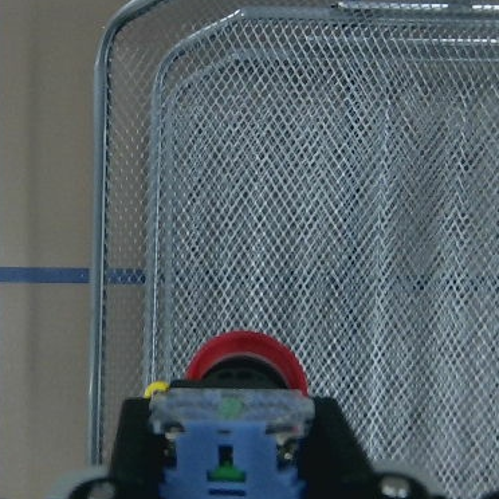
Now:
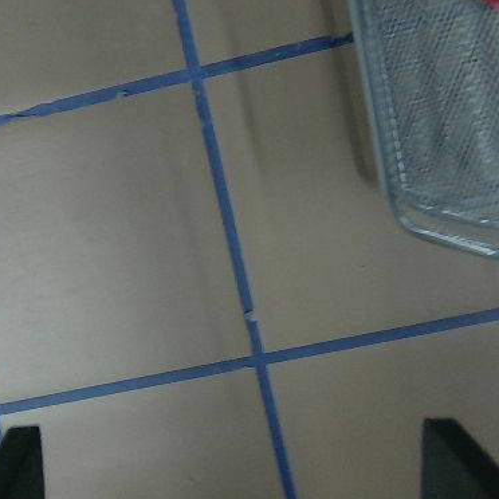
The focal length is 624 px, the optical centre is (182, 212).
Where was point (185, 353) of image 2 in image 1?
out of view
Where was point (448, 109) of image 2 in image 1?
hidden
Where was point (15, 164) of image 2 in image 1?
out of view
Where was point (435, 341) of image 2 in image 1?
out of view
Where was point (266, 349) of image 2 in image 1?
out of view
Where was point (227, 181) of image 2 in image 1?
out of view
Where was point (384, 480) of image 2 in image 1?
out of view
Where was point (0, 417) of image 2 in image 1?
out of view
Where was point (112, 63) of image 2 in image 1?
out of view
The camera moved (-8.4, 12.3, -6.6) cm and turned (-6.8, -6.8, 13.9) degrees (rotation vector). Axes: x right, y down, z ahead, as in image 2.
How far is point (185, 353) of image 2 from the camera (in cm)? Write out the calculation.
Same point in image 1: out of view, so can't triangulate
Depth ≈ 52.4 cm
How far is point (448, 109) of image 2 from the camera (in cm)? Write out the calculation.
Same point in image 1: hidden, so can't triangulate
Depth ≈ 46.7 cm
